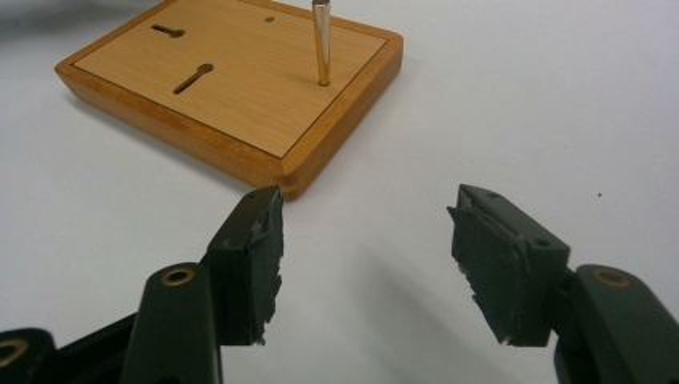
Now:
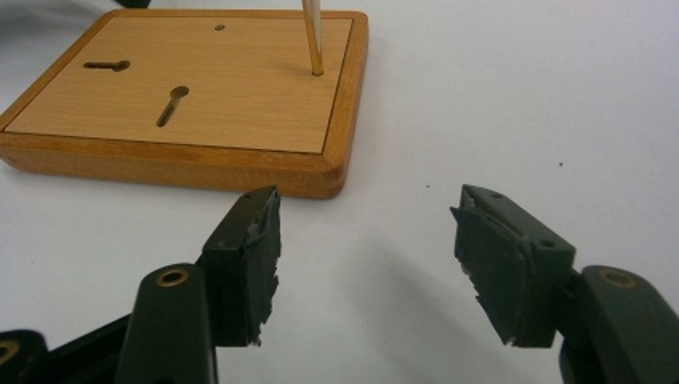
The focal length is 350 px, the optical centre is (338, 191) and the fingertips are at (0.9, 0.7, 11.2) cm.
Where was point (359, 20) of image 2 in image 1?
[393, 42]
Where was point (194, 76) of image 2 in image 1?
[224, 57]
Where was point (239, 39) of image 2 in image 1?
[278, 34]
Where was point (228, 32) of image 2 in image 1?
[273, 25]
